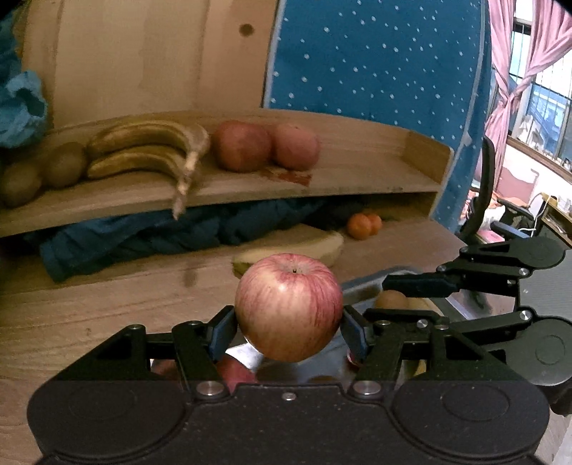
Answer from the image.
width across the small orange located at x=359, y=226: 33 mm
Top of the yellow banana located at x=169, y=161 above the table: 95 mm
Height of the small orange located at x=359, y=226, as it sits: 28 mm
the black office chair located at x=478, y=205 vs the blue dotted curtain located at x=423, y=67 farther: the black office chair
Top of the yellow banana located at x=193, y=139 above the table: 122 mm
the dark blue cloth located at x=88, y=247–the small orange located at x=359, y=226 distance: 309 mm
